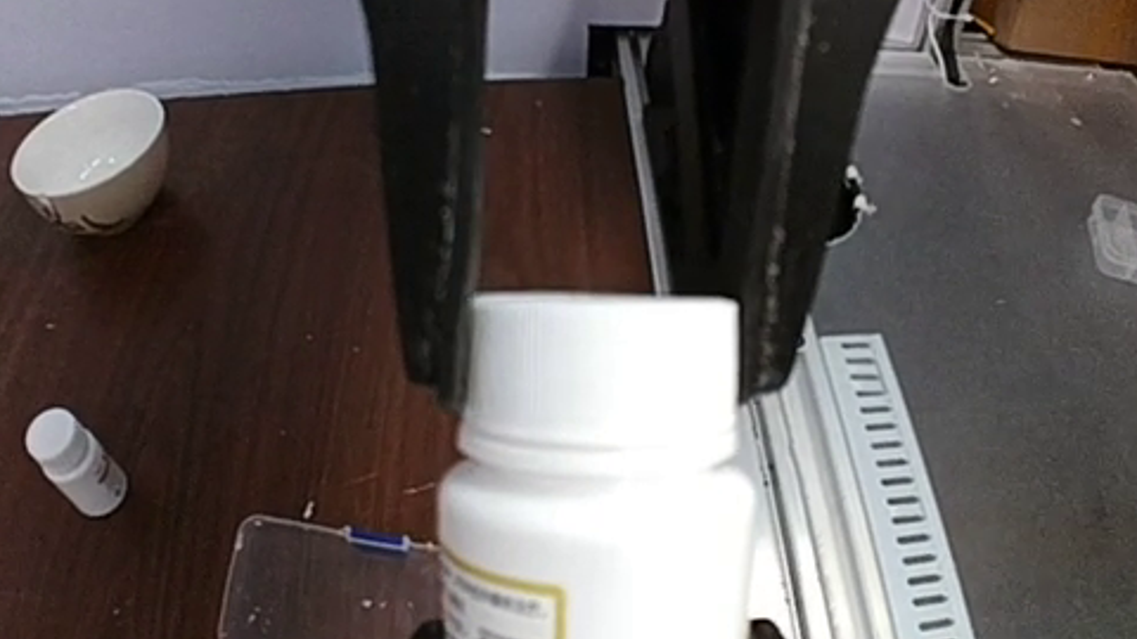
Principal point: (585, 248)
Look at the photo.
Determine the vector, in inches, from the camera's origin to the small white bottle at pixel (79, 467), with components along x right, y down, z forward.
[-9.6, 4.1, 12.7]
